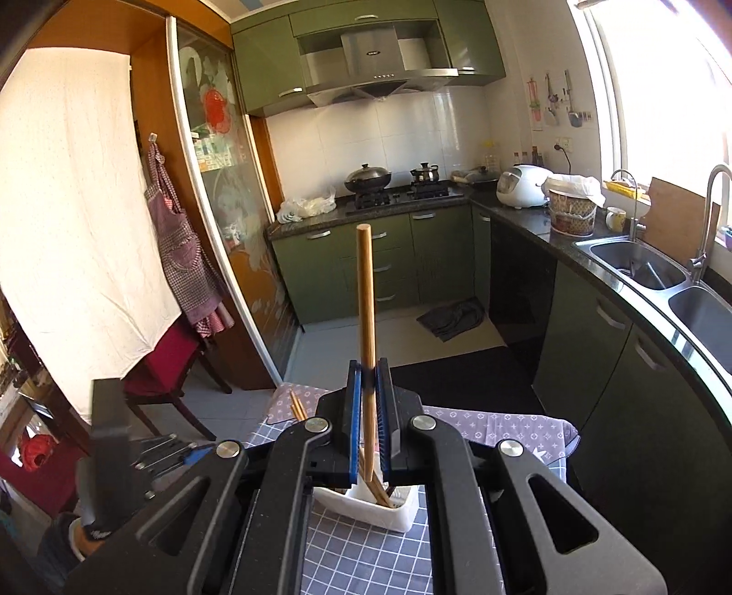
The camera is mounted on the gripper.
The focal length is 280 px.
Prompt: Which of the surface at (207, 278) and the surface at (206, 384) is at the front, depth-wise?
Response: the surface at (207, 278)

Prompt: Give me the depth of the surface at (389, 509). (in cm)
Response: 22.2 centimetres

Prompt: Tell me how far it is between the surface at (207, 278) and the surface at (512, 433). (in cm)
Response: 130.2 centimetres

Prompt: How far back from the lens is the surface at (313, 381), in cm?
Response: 163.6 centimetres

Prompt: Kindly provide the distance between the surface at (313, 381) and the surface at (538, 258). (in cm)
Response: 136.8 centimetres

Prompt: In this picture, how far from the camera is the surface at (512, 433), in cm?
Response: 40.3 centimetres

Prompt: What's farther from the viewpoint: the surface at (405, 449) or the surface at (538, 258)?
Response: the surface at (538, 258)

